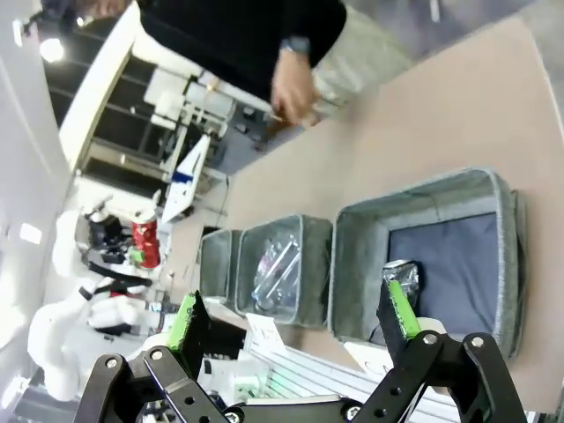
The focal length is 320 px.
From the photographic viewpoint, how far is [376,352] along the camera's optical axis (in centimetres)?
38.6

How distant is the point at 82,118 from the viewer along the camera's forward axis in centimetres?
436.9

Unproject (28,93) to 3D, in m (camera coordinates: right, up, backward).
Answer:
(-2.662, 1.303, -2.439)

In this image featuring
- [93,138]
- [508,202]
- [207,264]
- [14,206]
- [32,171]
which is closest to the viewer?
[508,202]

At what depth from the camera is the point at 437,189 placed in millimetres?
383

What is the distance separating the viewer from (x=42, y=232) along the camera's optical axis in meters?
3.68

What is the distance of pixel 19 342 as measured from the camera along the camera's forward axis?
2962mm

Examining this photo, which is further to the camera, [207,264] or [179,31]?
[207,264]

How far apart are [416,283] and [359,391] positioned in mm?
357

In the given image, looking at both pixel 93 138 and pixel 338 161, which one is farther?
pixel 93 138

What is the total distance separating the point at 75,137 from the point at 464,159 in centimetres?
546.5

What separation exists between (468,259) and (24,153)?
4.03 meters

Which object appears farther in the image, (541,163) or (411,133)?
(411,133)

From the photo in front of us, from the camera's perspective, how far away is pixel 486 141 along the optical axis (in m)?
0.41

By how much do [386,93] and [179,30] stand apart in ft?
1.71

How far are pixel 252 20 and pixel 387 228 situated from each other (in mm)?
553

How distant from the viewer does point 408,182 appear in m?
0.53

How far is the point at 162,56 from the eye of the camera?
478.5 centimetres

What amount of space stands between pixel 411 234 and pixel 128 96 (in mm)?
5637

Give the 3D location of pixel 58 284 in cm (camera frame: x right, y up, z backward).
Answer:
(-337.9, -100.4, -397.8)

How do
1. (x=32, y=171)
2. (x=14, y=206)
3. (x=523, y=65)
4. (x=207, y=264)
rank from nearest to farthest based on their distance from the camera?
(x=523, y=65) → (x=207, y=264) → (x=14, y=206) → (x=32, y=171)

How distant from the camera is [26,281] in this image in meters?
3.23

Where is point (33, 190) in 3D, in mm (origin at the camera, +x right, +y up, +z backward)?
(-3121, 339, -3172)
